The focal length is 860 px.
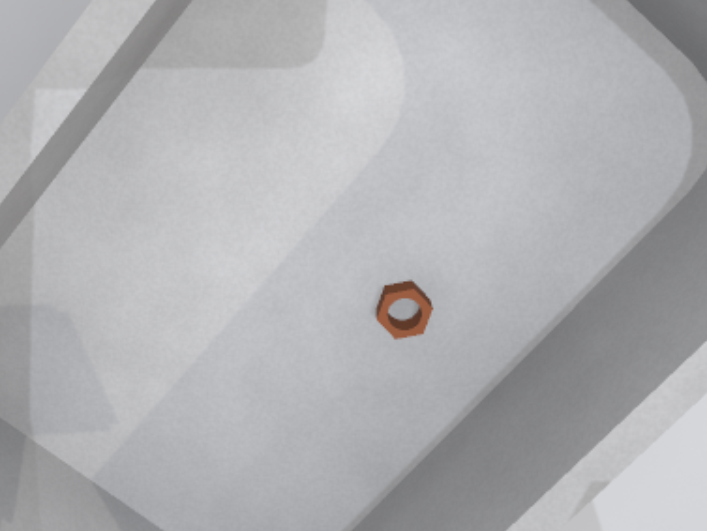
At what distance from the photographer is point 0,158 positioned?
4.78 inches

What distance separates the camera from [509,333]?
17.5 centimetres

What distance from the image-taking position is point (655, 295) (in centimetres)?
15.2

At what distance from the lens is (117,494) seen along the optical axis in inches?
7.31

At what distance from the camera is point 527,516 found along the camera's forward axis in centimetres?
14.3

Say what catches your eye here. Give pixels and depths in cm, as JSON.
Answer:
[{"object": "nut", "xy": [404, 325], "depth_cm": 17.1}, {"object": "tray", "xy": [310, 164], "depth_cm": 16.2}]

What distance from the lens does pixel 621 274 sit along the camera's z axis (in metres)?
0.166

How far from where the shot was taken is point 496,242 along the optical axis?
0.553 feet

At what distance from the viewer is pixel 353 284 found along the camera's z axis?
17.1 cm
